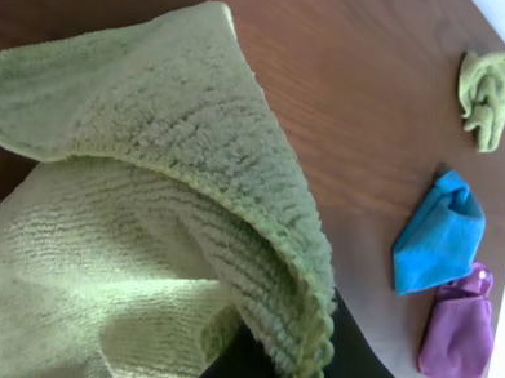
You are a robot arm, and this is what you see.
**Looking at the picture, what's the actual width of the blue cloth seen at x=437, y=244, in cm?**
About 9.1 cm.

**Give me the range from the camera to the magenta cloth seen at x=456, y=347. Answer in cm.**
About 62.7 cm.

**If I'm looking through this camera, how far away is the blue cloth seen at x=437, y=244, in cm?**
About 53.0 cm.

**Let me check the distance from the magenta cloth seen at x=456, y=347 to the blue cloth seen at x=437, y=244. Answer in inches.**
About 8.4 in.

